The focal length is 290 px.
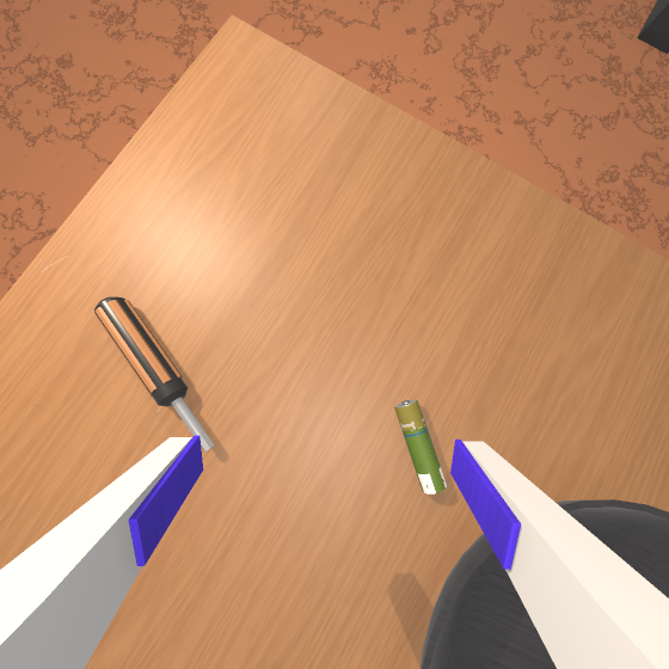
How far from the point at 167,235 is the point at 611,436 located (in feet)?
1.015

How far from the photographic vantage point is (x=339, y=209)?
19.6cm

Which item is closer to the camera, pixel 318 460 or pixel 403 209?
pixel 318 460

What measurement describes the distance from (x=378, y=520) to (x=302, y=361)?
0.103 meters

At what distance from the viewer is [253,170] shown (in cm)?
19.8

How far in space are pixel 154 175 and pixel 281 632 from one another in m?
0.289

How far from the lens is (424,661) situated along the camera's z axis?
116 millimetres

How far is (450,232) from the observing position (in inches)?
7.75

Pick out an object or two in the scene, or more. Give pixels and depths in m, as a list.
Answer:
- battery [421,447]: 0.163 m
- screwdriver [147,360]: 0.162 m
- bowl [496,608]: 0.163 m

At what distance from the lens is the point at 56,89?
3.352ft

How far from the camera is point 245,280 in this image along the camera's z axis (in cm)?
18.8

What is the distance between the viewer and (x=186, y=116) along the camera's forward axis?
0.663ft

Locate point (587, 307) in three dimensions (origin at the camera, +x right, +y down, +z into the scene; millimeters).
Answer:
(167, -18, 193)

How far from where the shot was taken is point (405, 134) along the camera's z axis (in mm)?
206

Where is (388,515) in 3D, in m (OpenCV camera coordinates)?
(0.032, 0.107, 0.171)

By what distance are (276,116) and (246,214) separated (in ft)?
0.249

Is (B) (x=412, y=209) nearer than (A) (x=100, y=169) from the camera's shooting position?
Yes

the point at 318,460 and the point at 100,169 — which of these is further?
the point at 100,169
